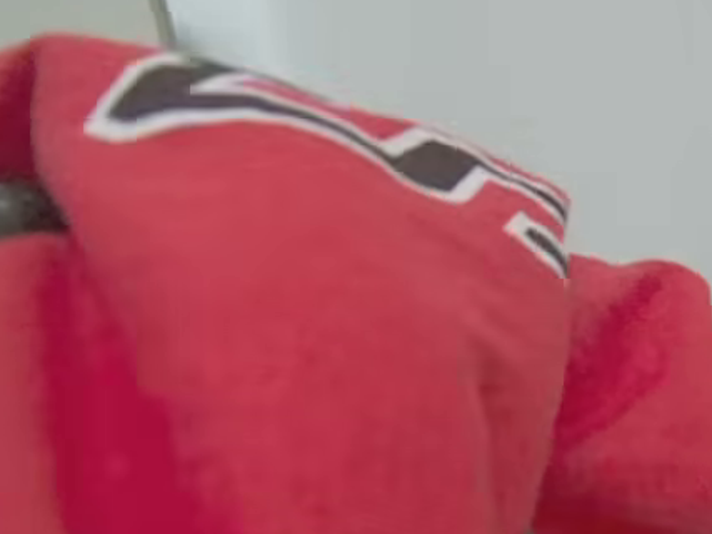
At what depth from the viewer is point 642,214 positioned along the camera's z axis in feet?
2.162

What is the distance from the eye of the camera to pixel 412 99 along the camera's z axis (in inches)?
32.03

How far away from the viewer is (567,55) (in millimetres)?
677

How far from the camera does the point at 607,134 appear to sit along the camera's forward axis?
666 mm

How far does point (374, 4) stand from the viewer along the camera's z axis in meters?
0.817

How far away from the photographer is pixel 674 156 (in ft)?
2.058

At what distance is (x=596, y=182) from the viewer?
2.251 feet

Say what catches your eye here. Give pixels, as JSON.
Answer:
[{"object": "cloth", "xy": [190, 494]}]
